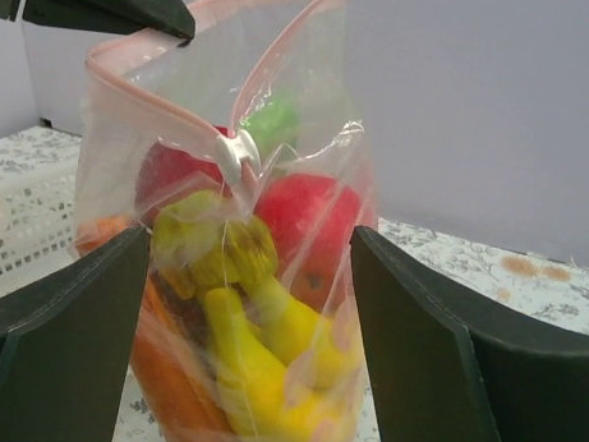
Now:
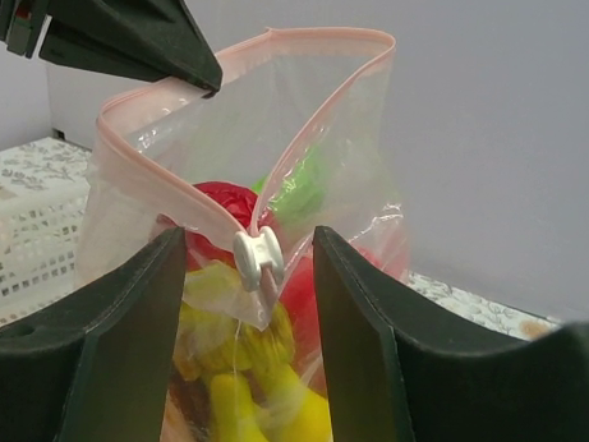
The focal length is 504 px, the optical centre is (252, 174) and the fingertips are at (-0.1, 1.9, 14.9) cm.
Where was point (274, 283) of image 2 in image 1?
[253, 174]
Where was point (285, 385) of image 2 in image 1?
[268, 287]
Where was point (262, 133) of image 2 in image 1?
[236, 82]
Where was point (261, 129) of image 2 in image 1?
[234, 78]
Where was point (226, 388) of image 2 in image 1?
[219, 298]
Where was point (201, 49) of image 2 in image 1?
[173, 0]
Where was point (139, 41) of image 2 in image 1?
out of view
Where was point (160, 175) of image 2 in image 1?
[147, 100]
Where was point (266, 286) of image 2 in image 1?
[246, 178]
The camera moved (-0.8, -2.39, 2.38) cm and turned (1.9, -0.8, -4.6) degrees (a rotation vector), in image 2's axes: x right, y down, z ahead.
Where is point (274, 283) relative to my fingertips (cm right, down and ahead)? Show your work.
In image 1: (253, 174)
Lens distortion: small
Without the rotation = (253, 174) rotated by (-1.9, 0.8, 4.6) degrees = (259, 191)
Parallax in y = 191 − 283 = -92 px
Pixels from centre = 191 − 174 = 17 px
Depth = (focal length × move down − pixels from centre × move ahead) / parallax = (504 × (-2.39) − 17 × 2.38) / (-92) = (-1204.56 − 40.46) / (-92) = -1245.02 / (-92) = 13.5 cm
Right of the camera = (x − centre x) × depth / focal length = (274 − 252) × 13.5 / 504 = 0.6 cm
Down from the camera = (y − centre y) × depth / focal length = (283 − 174) × 13.5 / 504 = 2.9 cm
From the fingertips = (right, down, depth) − fingertips = (0.6, 2.9, 13.5) − (-0.1, 1.9, 14.9) = (0.7, 1.0, -1.4) cm
Between the fingers? yes
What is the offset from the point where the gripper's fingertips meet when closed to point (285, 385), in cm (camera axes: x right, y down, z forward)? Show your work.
In image 1: (268, 287)
Lens distortion: small
Without the rotation = (268, 287) rotated by (-1.9, 0.8, 4.6) degrees = (265, 306)
Parallax in y = 306 − 385 = -79 px
Pixels from centre = 306 − 174 = 132 px
Depth = (focal length × move down − pixels from centre × move ahead) / parallax = (504 × (-2.39) − 132 × 2.38) / (-79) = (-1204.56 − 314.16) / (-79) = -1518.72 / (-79) = 19.2 cm
Right of the camera = (x − centre x) × depth / focal length = (285 − 252) × 19.2 / 504 = 1.3 cm
Down from the camera = (y − centre y) × depth / focal length = (385 − 174) × 19.2 / 504 = 8.0 cm
From the fingertips = (right, down, depth) − fingertips = (1.3, 8.0, 19.2) − (-0.1, 1.9, 14.9) = (1.4, 6.1, 4.3) cm
Between the fingers? no
